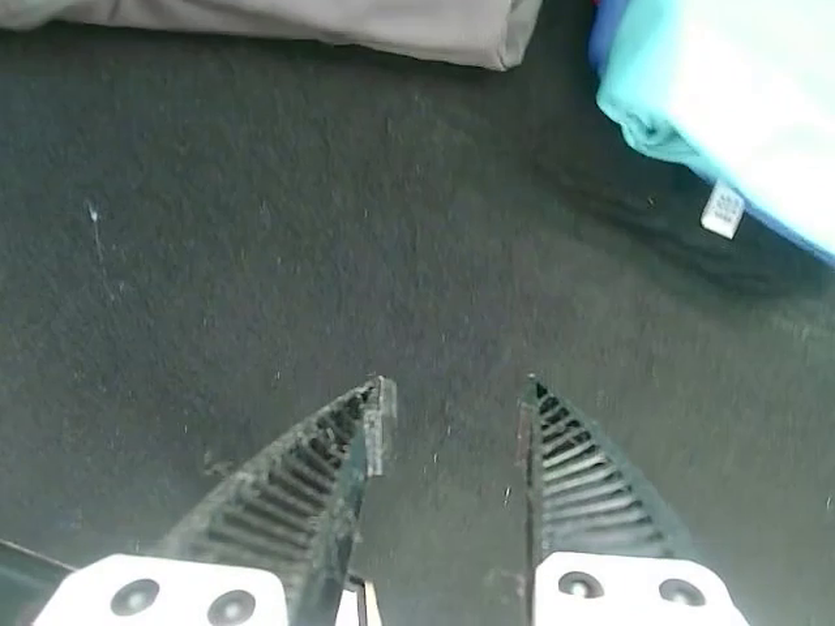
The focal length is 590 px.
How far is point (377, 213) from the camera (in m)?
0.265
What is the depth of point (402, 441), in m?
0.282
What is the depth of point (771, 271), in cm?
29.0
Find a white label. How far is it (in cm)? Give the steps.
Pixel: (720, 210)
Endpoints: (706, 203), (740, 218)
Apparent size = √((740 − 706)² + (218 − 203)²) = 37 px
Real size ≈ 1.5 cm
Distance = focal length × real size / apparent size = 590 × 1.5 / 37 = 23.9 cm
